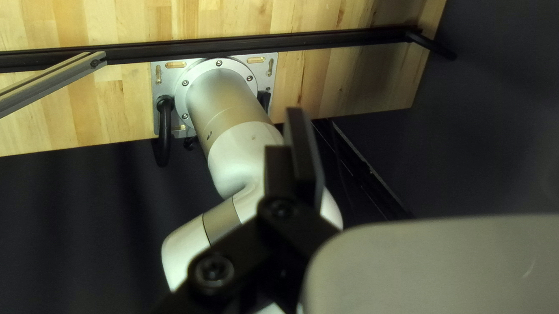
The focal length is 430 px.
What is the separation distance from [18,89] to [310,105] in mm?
437

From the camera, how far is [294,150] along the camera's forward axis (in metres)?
0.12

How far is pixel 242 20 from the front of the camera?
587mm

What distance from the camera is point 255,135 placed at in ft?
1.49

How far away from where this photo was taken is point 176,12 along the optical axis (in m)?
0.55

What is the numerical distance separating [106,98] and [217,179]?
229 millimetres

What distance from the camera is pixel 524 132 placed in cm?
62.8

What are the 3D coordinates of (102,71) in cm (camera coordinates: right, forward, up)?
(-23.6, 55.4, 11.5)

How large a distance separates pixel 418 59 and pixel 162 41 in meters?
0.43

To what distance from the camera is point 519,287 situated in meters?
0.07

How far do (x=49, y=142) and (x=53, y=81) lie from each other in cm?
15.8

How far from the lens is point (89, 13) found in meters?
0.50

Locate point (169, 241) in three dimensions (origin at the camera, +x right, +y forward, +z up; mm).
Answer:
(-106, 412, -81)

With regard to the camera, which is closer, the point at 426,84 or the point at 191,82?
the point at 191,82

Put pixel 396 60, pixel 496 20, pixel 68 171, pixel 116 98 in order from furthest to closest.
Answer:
1. pixel 68 171
2. pixel 396 60
3. pixel 496 20
4. pixel 116 98

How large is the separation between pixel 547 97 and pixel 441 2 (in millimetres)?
218

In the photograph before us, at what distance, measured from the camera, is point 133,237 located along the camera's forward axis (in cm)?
74.4

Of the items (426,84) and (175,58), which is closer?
(175,58)

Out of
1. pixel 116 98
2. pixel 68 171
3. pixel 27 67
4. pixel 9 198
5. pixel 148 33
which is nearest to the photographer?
pixel 27 67

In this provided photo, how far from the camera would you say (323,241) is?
8.6 centimetres

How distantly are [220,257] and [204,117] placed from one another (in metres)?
0.42

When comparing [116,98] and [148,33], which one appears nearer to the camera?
[148,33]

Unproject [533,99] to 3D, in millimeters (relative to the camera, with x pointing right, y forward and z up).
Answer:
(343, 611, 79)
